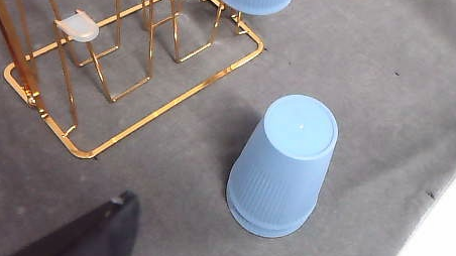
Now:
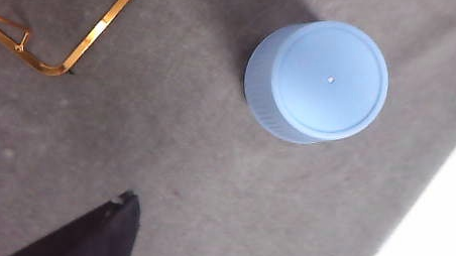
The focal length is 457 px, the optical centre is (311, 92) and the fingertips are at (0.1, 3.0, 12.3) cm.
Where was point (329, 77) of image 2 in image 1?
[298, 125]
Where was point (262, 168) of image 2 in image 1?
out of view
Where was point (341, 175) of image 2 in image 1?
out of view
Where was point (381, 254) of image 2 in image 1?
out of view
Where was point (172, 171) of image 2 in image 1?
[152, 247]
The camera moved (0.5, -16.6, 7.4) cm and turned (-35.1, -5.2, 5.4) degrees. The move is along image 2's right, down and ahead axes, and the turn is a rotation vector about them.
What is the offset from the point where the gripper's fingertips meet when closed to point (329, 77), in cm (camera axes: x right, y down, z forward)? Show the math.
Same point in image 1: (298, 125)
Lens distortion: small
With the camera's turn undone = (298, 125) rotated by (35.1, 5.2, -5.4) degrees = (331, -183)
Shift in y = -183 - 77 = -260 px
Pixels from centre = -183 - 92 = -275 px
Depth = (focal length * move down - pixels from centre * move ahead) / shift = (457 * (-16.6) - (-275) * 7.4) / (-260) = (-7586.2 - (-2035)) / (-260) = -5551.2 / (-260) = 21.4 cm
Right of the camera = (x - centre x) * depth / focal length = (329 - 311) * 21.4 / 457 = 0.8 cm
Down from the camera = (y - centre y) * depth / focal length = (77 - 92) * 21.4 / 457 = -0.7 cm
Offset = (right, down, depth) - fingertips = (0.8, -0.7, 21.4) - (0.1, 3.0, 12.3) = (0.7, -3.7, 9.1) cm
Would closing now pinch that exact spot? no
